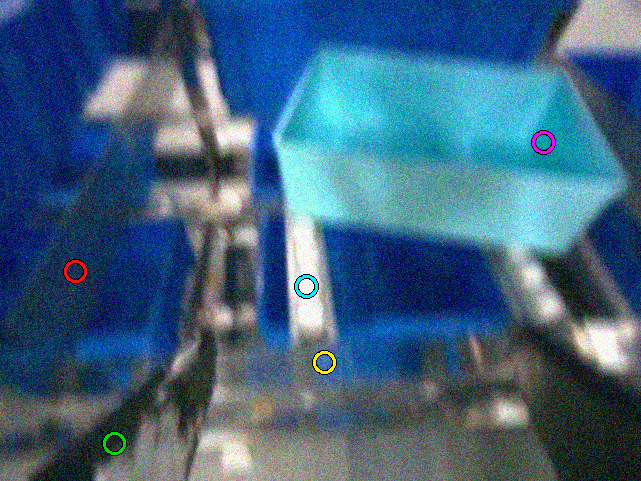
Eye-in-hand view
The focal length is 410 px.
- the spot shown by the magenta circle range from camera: 50cm
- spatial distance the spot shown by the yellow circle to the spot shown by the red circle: 24cm
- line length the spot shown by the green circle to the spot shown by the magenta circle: 55cm
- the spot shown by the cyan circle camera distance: 40cm
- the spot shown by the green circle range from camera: 6cm
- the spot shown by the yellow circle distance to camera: 34cm
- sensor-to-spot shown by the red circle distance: 36cm
